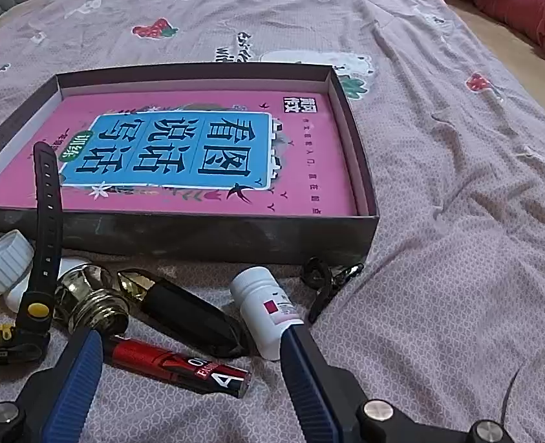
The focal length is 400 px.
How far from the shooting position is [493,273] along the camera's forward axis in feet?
0.75

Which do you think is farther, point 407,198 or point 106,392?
point 407,198

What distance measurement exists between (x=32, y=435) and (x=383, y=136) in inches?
13.45

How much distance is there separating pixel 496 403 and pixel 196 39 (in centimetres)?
54.2

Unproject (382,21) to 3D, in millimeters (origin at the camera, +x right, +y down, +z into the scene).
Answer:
(200, -334, 596)

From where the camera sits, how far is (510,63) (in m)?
0.58

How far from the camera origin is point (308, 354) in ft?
0.34

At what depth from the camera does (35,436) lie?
0.06 m

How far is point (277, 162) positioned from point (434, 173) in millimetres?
135

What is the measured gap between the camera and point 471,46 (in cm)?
55.9

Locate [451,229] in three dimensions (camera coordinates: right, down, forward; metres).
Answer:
(0.132, 0.005, 0.270)

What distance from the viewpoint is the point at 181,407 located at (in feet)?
0.54

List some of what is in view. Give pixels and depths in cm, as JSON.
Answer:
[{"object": "small white pill bottle", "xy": [262, 306], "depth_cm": 19.7}, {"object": "red marker", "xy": [178, 364], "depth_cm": 17.8}, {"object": "black clip", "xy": [330, 277], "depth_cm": 21.8}]

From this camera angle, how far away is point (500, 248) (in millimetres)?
251

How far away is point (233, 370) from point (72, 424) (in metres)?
0.11

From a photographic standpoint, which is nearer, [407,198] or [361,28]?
[407,198]

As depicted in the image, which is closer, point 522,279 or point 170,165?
point 522,279

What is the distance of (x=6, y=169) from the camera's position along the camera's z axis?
0.939 ft
